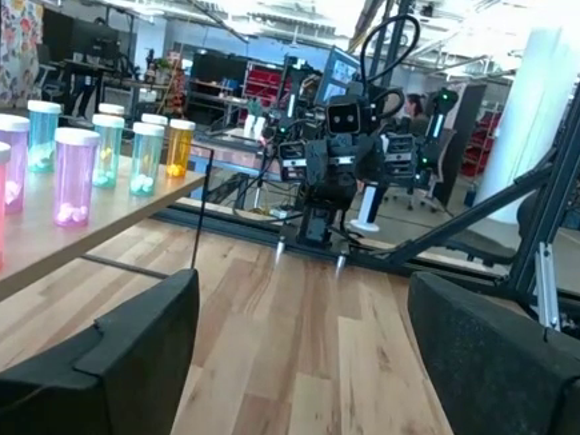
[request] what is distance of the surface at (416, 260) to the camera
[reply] Approximately 782mm.
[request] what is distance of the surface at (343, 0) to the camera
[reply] Approximately 4262mm.
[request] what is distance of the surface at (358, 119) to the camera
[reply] Approximately 643mm.
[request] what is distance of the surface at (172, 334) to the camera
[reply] Approximately 82mm.
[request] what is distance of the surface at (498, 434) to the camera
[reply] Approximately 74mm.
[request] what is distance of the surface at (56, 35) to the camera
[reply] Approximately 5009mm.
